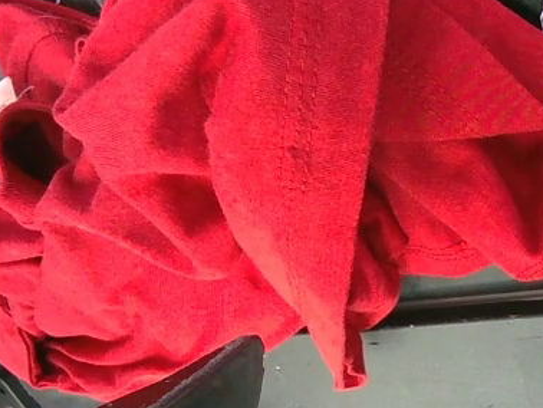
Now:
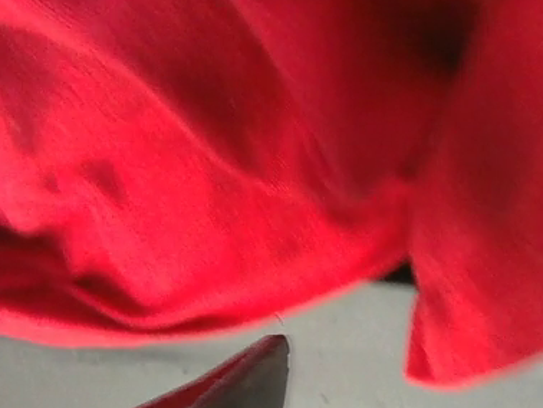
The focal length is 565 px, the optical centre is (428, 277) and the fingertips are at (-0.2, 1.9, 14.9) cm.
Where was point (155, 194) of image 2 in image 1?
[164, 295]
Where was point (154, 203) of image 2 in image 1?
[165, 300]
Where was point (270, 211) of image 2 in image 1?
[220, 292]
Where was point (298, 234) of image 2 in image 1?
[239, 302]
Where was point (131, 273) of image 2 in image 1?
[169, 345]
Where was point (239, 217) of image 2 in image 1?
[207, 299]
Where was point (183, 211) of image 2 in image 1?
[180, 302]
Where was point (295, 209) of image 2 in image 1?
[232, 287]
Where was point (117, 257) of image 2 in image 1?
[159, 336]
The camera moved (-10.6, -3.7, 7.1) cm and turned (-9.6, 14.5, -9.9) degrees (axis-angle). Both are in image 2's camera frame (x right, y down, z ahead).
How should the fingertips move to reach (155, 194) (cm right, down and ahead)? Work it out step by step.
Match in image 1: (164, 295)
Lens distortion: small
Corrected for the turn = (164, 295) rotated by (9.6, -14.5, 9.9) degrees = (-35, 126)
Shift in x = -35 - 155 = -190 px
Pixels from centre = -35 - 428 = -463 px
Depth = (focal length * move right - pixels from centre * move ahead) / shift = (565 * (-10.6) - (-463) * 7.1) / (-190) = (-5989 - (-3287.3)) / (-190) = -2701.7 / (-190) = 14.2 cm
Right of the camera = (x - centre x) * depth / focal length = (155 - 428) * 14.2 / 565 = -6.9 cm
Down from the camera = (y - centre y) * depth / focal length = (194 - 277) * 14.2 / 565 = -2.1 cm
Offset = (right, down, depth) - fingertips = (-6.9, -2.1, 14.2) - (-0.2, 1.9, 14.9) = (-6.7, -4.0, -0.7) cm
Would closing now pinch that exact spot? no
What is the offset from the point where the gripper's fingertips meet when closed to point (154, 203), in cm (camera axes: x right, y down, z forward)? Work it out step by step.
Match in image 1: (165, 300)
Lens distortion: small
Corrected for the turn = (165, 300) rotated by (9.6, -14.5, 9.9) degrees = (-34, 132)
Shift in x = -34 - 154 = -188 px
Pixels from centre = -34 - 428 = -462 px
Depth = (focal length * move right - pixels from centre * move ahead) / shift = (565 * (-10.6) - (-462) * 7.1) / (-188) = (-5989 - (-3280.2)) / (-188) = -2708.8 / (-188) = 14.4 cm
Right of the camera = (x - centre x) * depth / focal length = (154 - 428) * 14.4 / 565 = -7.0 cm
Down from the camera = (y - centre y) * depth / focal length = (203 - 277) * 14.4 / 565 = -1.9 cm
Offset = (right, down, depth) - fingertips = (-7.0, -1.9, 14.4) - (-0.2, 1.9, 14.9) = (-6.8, -3.8, -0.5) cm
Would closing now pinch that exact spot? no
